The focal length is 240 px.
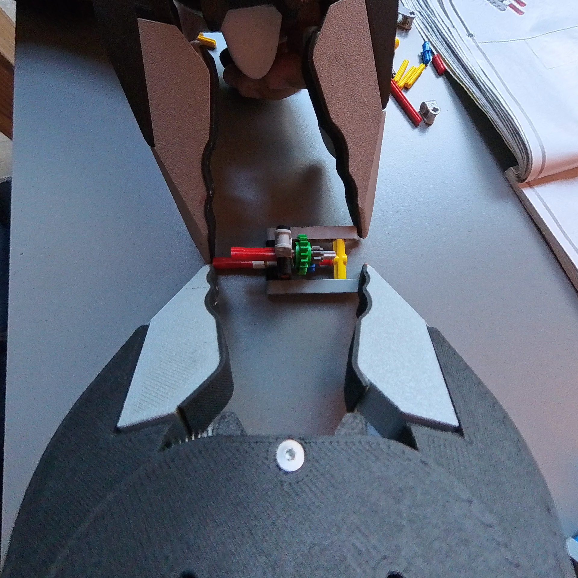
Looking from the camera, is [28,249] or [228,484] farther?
[28,249]

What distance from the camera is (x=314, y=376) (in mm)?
138

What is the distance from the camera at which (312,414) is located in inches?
5.24

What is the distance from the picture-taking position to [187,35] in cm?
10.5

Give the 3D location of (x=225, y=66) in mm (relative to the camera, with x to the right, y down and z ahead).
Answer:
(-41, -143, 156)

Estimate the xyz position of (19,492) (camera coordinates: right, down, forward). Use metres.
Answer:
(-0.137, 0.104, 0.123)

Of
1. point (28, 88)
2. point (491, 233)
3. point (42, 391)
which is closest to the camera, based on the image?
point (42, 391)

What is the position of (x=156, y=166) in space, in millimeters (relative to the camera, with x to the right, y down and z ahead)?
(-92, -85, 168)

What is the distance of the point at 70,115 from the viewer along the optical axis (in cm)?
17.6

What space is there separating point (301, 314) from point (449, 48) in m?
0.23

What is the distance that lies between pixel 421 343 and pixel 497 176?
0.534 feet

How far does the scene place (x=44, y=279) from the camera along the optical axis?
0.488 ft

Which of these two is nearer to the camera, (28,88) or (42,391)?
(42,391)

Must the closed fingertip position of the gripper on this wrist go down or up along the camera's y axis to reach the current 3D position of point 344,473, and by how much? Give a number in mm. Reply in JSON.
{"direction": "down", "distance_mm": 50}

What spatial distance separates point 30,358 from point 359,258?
0.662 feet

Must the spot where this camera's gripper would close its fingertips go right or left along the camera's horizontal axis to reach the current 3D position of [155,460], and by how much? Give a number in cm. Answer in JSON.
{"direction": "left", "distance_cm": 2.6}

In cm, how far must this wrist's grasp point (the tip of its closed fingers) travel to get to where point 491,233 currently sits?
13.4

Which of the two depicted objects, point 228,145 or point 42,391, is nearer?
point 42,391

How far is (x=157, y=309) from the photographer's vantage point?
0.477ft

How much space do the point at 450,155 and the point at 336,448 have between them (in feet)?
0.67

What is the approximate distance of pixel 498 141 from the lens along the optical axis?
6.87 inches

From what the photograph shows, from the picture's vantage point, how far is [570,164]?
15.4 cm

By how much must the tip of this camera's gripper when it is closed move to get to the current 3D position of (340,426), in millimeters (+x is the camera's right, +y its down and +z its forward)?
(13, 47, -94)

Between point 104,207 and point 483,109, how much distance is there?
10.54 inches

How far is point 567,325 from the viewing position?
0.14m

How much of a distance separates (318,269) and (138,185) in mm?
134

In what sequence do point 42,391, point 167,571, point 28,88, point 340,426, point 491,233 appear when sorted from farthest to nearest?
point 28,88 → point 491,233 → point 42,391 → point 340,426 → point 167,571
